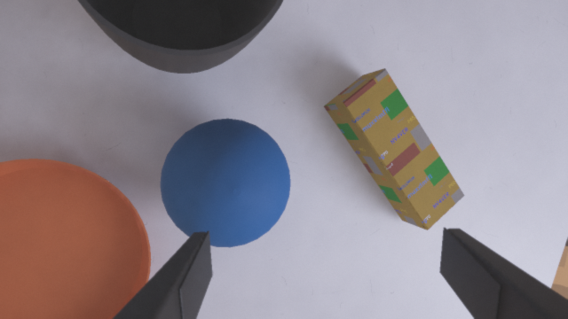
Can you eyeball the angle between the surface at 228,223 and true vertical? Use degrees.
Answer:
64 deg
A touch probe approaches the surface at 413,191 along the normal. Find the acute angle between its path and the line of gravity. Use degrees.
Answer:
0 deg
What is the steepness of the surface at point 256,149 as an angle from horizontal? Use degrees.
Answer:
39 deg
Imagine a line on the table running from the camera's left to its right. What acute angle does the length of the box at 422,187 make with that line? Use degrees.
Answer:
53 deg
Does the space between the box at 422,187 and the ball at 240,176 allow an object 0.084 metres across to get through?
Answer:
nope
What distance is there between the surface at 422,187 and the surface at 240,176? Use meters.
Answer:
0.128 metres
